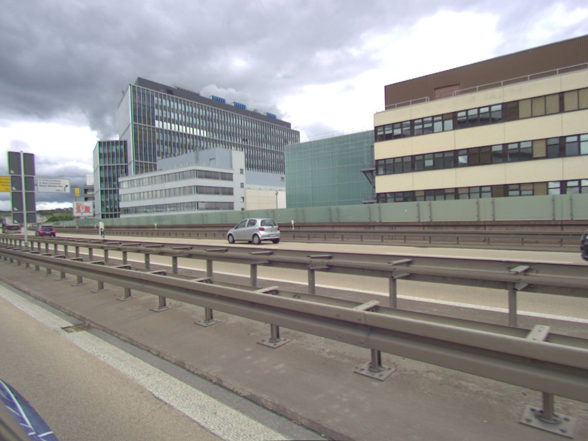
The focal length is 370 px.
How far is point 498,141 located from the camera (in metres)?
38.3

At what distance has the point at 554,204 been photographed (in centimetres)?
1494

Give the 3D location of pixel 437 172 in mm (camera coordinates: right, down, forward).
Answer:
(16809, -5374, 42186)

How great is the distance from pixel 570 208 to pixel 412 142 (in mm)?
30846

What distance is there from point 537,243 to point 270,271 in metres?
12.5

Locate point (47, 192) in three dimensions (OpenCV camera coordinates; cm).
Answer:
(-4032, -441, 6151)

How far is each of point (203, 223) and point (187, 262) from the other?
22741 millimetres

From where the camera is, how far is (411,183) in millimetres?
44244

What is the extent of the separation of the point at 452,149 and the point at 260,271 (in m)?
38.4

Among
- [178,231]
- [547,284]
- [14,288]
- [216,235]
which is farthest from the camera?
[178,231]

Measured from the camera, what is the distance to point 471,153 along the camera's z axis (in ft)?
132

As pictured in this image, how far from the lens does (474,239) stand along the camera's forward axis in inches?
675

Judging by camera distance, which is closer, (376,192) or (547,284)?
(547,284)

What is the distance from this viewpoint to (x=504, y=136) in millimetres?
37896

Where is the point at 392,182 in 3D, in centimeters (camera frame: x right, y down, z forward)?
(1238, -470, 4570)

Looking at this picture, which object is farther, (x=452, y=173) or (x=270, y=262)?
(x=452, y=173)

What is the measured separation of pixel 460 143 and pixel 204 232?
2944 centimetres

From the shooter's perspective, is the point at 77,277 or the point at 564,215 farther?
the point at 564,215

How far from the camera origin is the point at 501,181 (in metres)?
38.1

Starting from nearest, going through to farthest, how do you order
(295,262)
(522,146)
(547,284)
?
(547,284)
(295,262)
(522,146)

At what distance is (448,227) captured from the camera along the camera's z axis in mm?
17961

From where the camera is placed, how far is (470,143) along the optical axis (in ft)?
131

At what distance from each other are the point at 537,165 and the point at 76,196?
68.0 m
